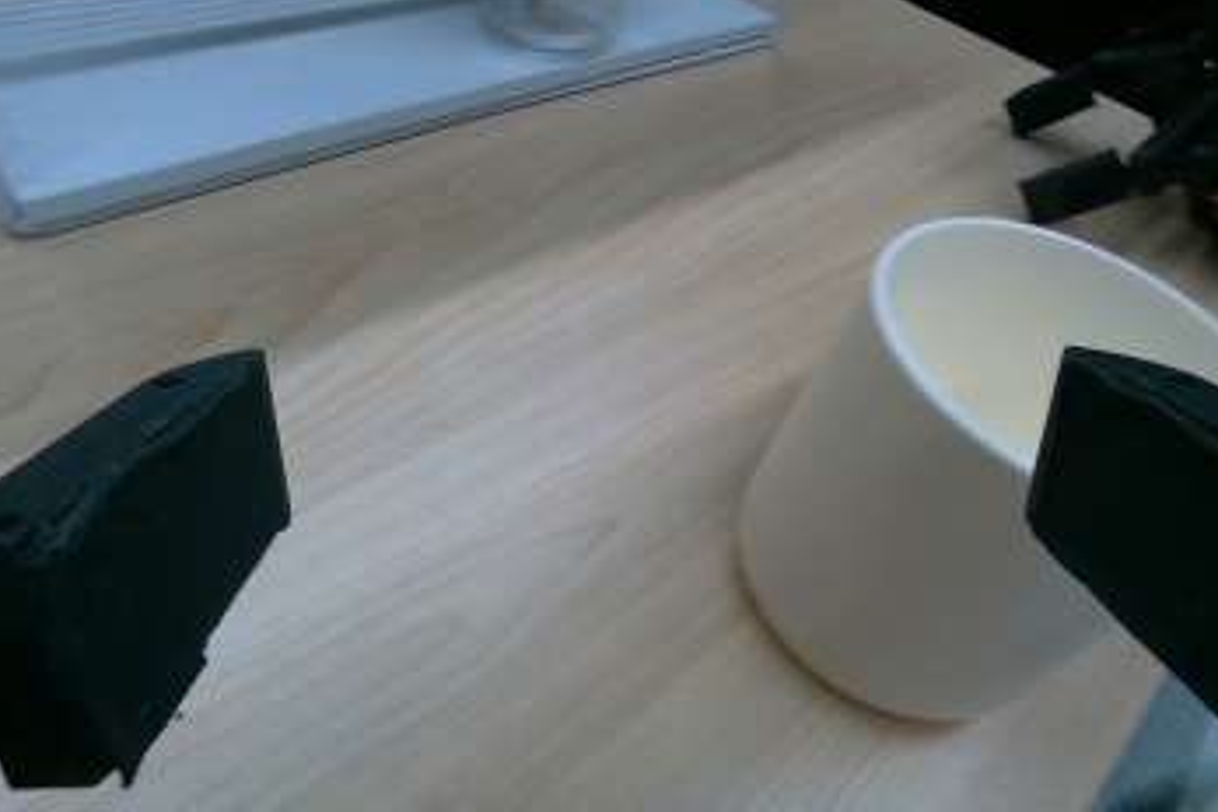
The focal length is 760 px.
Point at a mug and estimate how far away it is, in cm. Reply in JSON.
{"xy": [915, 593], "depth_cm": 15.3}
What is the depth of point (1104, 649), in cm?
21.0
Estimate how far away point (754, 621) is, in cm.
19.8
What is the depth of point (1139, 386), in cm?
7.3
